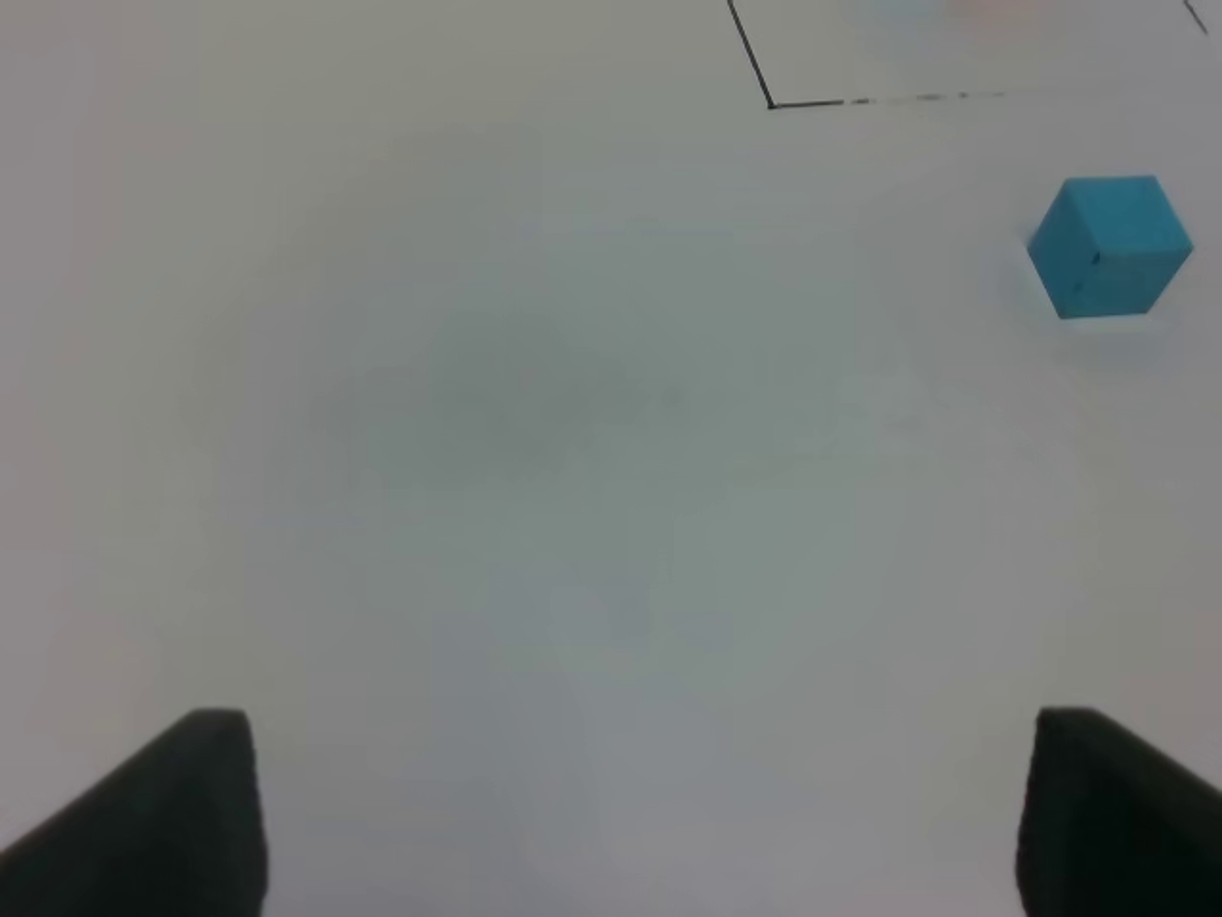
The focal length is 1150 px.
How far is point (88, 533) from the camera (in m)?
0.349
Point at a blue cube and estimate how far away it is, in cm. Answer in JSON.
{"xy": [1112, 247], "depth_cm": 40.1}
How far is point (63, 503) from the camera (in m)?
0.355
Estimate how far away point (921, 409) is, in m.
0.401
